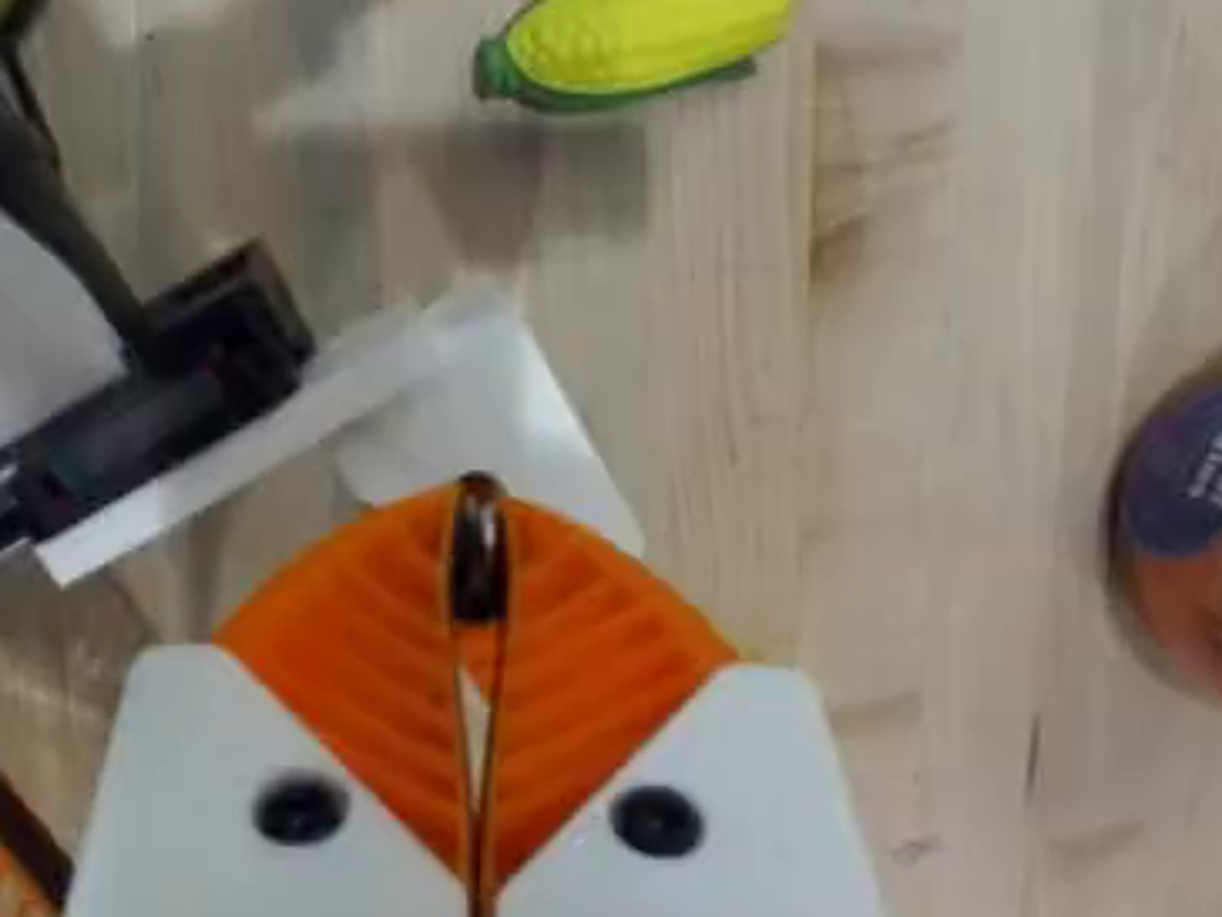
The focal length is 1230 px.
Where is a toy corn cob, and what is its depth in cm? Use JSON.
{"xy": [646, 31], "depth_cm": 34.1}
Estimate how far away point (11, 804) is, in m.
0.241
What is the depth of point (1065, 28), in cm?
38.5
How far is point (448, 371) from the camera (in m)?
0.204
